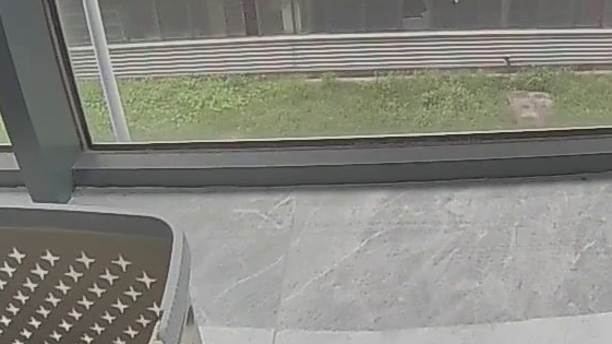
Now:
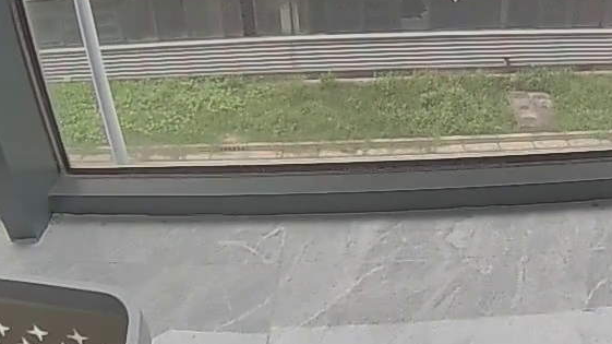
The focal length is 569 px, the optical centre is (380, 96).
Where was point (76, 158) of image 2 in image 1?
[98, 138]
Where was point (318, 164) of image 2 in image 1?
[325, 139]
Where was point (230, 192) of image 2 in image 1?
[244, 165]
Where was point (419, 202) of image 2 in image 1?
[420, 174]
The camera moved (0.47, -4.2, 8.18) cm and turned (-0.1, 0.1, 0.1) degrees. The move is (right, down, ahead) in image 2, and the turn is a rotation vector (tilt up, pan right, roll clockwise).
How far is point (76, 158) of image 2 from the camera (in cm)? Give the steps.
Same point in image 1: (98, 138)
Lens distortion: too large to triangulate
Estimated depth ≈ 105.5 cm
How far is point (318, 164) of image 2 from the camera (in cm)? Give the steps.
Same point in image 1: (325, 139)
Lens distortion: small
With the camera's turn undone = (325, 139) rotated by (0.1, -0.1, -0.1) degrees = (324, 138)
Disparity in y = 138 - 164 = -26 px
Pixels from centre = 138 - 96 = 42 px
Depth = (focal length · move down - pixels from centre · move ahead) / disparity = (569 · (-4.2) - 42 · 8.18) / (-26) = (-2389.8 - 343.56) / (-26) = -2733.36 / (-26) = 105.1 cm
